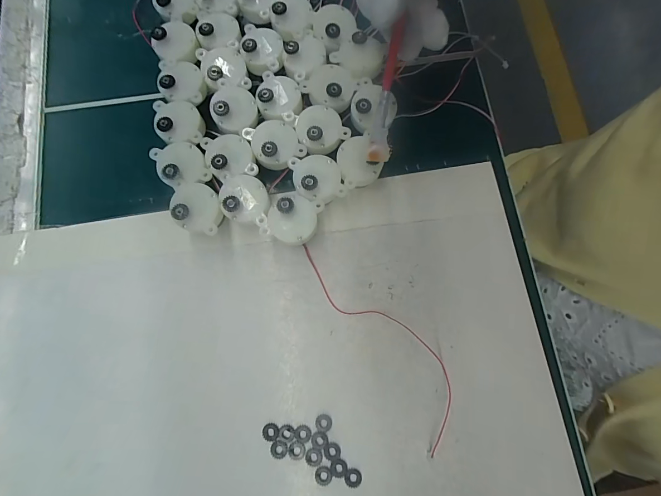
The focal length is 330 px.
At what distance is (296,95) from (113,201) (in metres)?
0.16

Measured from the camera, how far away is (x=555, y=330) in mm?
248

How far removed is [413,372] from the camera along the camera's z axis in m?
0.21

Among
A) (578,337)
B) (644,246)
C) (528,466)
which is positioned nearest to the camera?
(644,246)

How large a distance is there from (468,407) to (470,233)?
0.12m

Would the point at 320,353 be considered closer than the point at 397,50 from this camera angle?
No

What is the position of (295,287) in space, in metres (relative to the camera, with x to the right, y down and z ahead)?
(-0.024, 0.028, 0.229)

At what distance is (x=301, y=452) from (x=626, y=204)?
24.7 cm

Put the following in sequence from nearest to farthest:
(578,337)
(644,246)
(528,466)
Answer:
(644,246)
(528,466)
(578,337)

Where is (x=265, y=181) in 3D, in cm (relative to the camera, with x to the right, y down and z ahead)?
(-4.4, -4.5, 22.2)

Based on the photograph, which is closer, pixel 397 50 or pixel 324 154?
pixel 397 50

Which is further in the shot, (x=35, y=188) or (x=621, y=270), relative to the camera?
(x=35, y=188)

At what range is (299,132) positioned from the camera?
0.23m

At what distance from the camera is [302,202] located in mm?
217

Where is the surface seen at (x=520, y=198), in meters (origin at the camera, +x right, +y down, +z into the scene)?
(0.183, -0.047, 0.314)

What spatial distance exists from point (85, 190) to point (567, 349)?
38.3cm

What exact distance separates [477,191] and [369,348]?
0.14 m

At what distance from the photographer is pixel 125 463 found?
0.684 feet

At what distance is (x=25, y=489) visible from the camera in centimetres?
20.5

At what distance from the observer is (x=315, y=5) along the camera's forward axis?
0.28 metres

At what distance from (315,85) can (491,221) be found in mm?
160

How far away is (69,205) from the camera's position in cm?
24.3

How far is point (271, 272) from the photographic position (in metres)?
0.23
